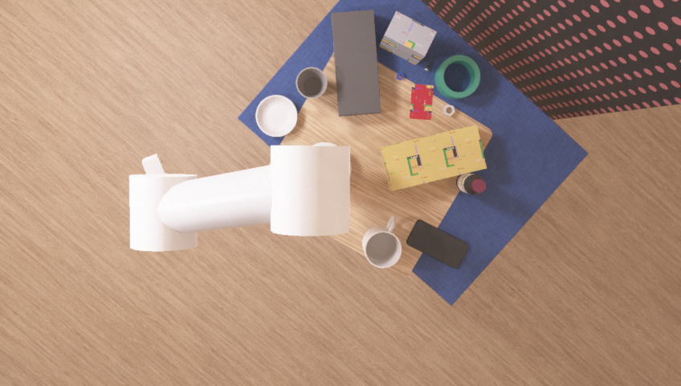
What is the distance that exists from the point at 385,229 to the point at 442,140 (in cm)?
25.5

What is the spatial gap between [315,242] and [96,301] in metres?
0.85

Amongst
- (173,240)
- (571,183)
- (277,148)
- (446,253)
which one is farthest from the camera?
(571,183)

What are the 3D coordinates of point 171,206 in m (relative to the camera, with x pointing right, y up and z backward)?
(-0.239, -0.019, -0.885)

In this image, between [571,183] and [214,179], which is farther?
[571,183]

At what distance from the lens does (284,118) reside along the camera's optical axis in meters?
1.55

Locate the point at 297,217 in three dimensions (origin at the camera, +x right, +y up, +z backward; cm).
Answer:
(-5.1, -2.9, -74.9)

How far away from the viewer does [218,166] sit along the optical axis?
2.33m

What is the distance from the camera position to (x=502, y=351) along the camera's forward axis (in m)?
2.40

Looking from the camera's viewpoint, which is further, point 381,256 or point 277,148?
point 381,256

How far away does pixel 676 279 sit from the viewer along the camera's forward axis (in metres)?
2.40

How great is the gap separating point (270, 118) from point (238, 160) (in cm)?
80.7

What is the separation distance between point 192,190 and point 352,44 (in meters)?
0.76

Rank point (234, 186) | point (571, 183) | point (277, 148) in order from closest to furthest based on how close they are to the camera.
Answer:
point (277, 148), point (234, 186), point (571, 183)

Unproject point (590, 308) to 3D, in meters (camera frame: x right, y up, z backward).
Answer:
(0.959, -0.442, -2.397)

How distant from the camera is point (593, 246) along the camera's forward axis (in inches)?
93.71

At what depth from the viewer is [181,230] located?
35.65 inches

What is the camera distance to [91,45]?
2.29 m

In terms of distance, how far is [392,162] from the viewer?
150.5 centimetres

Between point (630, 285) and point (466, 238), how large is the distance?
1154 mm

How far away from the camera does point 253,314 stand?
2373 millimetres

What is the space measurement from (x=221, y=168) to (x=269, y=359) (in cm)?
74.7

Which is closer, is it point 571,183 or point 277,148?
point 277,148
